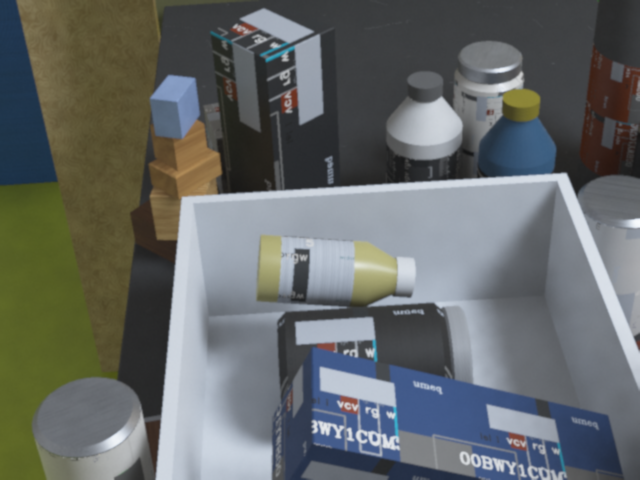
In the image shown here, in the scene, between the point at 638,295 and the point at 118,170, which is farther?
the point at 118,170

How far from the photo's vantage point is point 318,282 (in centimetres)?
77.9

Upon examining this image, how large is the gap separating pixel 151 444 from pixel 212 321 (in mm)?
135

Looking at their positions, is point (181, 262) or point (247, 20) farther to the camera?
point (247, 20)

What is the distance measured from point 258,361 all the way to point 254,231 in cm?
10.4

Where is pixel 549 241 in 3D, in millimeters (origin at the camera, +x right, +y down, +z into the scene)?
(185, 1, 874)

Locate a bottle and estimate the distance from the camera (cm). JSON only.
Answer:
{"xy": [329, 272], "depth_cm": 77.9}

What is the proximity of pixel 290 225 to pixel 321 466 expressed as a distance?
293 millimetres

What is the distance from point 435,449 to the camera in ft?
1.986

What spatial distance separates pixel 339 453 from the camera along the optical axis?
1.917 feet

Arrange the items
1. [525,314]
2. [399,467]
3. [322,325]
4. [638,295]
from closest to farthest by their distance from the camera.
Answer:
[399,467] → [322,325] → [638,295] → [525,314]

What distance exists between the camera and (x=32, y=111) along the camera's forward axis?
2.505 meters

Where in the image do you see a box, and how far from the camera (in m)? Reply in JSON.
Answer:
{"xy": [277, 101], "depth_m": 0.878}

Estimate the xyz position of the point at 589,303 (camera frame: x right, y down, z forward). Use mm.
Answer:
(190, 45, 764)

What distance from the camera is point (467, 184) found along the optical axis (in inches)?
33.02

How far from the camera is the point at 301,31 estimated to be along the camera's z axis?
0.883 m

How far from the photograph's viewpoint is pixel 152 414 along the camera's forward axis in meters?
0.825

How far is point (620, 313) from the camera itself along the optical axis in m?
0.714

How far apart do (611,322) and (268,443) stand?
261mm
